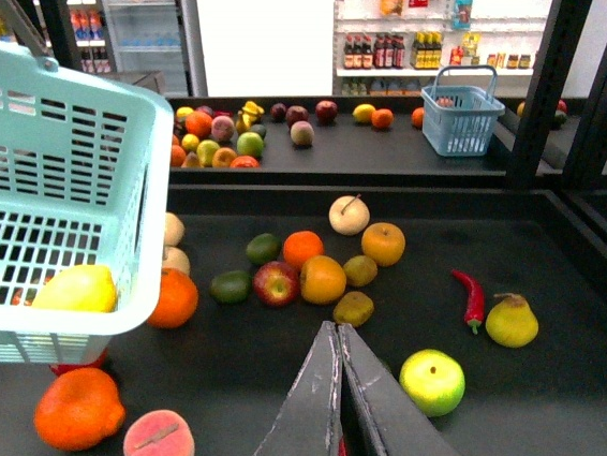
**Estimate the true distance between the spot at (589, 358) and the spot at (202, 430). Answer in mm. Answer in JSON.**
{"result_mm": 584}

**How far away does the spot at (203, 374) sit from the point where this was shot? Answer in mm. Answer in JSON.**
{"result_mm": 623}

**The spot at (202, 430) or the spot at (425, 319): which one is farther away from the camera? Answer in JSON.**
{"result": "spot at (425, 319)"}

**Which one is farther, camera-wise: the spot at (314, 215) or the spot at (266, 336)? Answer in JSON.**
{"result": "spot at (314, 215)"}

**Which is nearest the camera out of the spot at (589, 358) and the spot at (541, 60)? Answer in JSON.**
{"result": "spot at (589, 358)"}

